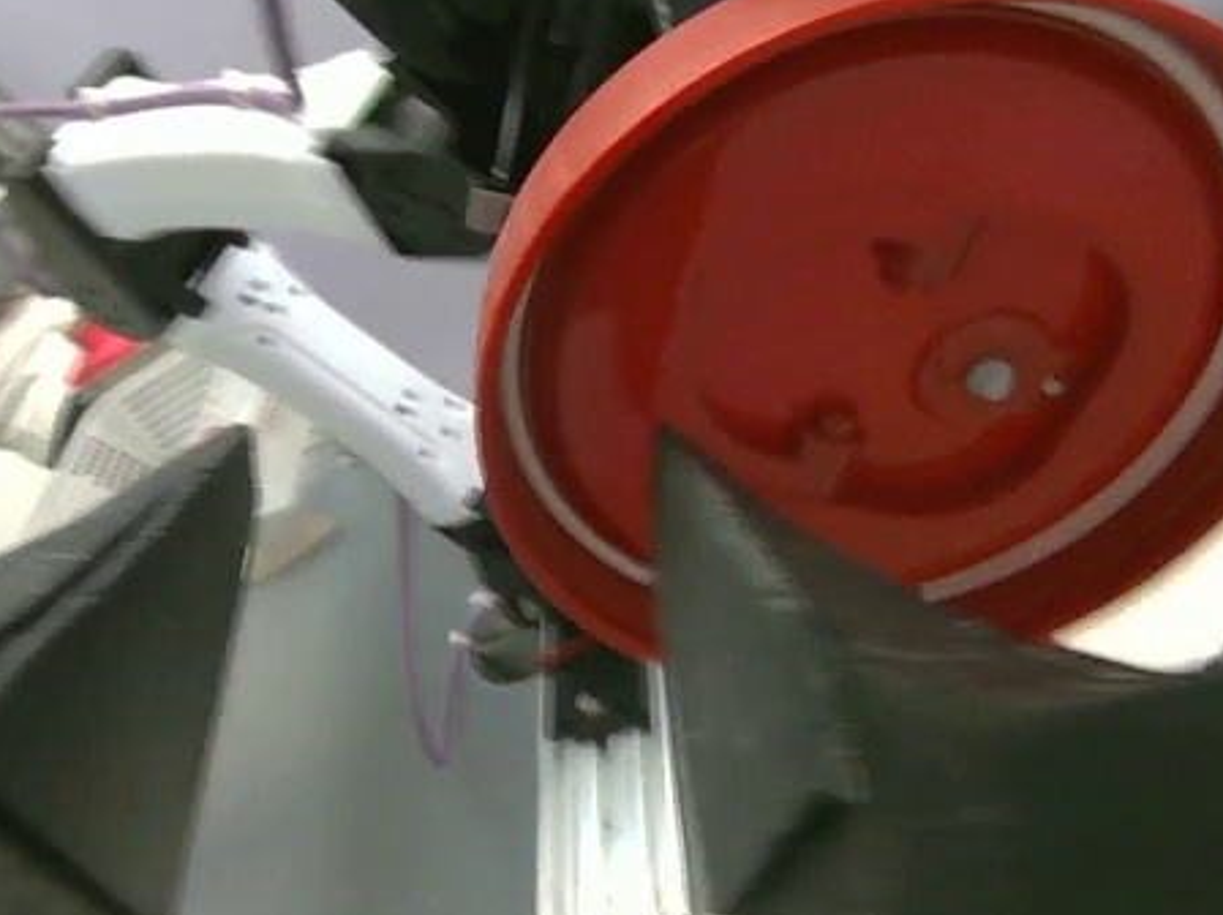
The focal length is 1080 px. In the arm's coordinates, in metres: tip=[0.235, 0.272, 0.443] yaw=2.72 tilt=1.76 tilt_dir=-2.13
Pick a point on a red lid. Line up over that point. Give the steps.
Red lid: at (941, 230)
Spot straight below the gripper: (567, 569)
Offset right in the image ≈ 0.070 m
Offset up in the image ≈ 0.005 m
Image right, in the arm's axes = (cos(yaw), sin(yaw)) = (cos(2.72), sin(2.72)) = (-0.912, 0.409)
Image up, in the arm's axes = (-sin(yaw), cos(yaw)) = (-0.409, -0.912)
Move = offset right × image right + offset up × image up = 0.070 × (-0.912, 0.409) + 0.005 × (-0.409, -0.912) = (-0.066, 0.024) m
New position = tip + move = (0.235, 0.272) + (-0.066, 0.024) = (0.169, 0.296) m
Distance to move = √((-0.066)² + 0.024²) = 0.070 m
Lined up before moving (within 0.02 m)? 0.070 ≥ 0.02, so no
